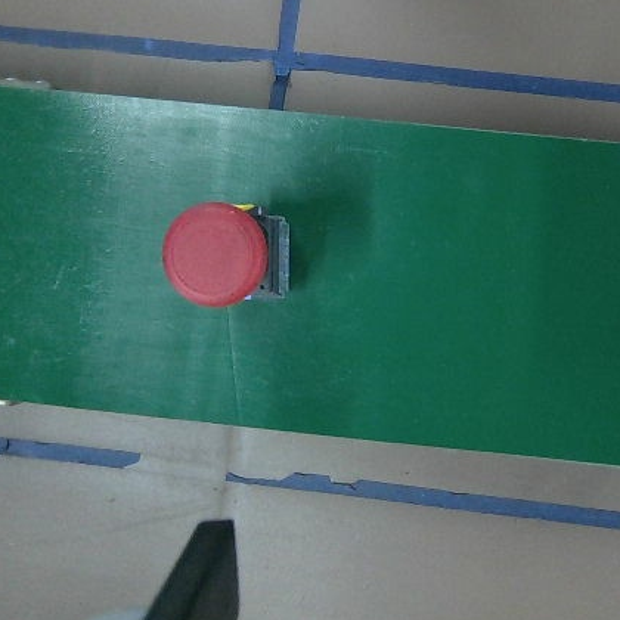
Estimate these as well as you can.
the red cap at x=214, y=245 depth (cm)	26.0
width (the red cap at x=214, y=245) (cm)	4.0
